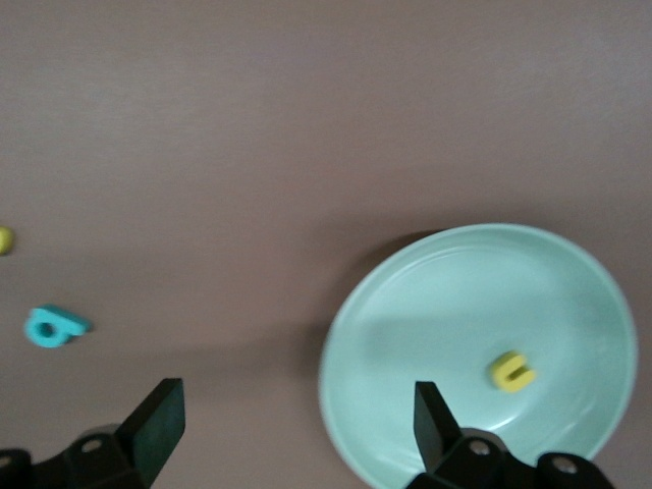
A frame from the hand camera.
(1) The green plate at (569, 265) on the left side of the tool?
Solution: No.
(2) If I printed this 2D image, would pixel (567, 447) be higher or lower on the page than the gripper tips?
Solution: In the 2D image, pixel (567, 447) appears lower than the gripper tips.
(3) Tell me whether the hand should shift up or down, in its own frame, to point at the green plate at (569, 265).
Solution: Go up.
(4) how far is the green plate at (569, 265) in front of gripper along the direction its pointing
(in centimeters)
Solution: About 8.1 centimeters, forward only.
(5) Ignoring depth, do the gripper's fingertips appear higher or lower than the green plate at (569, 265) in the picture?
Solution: In the picture, the gripper's fingertips appear lower than the green plate at (569, 265).
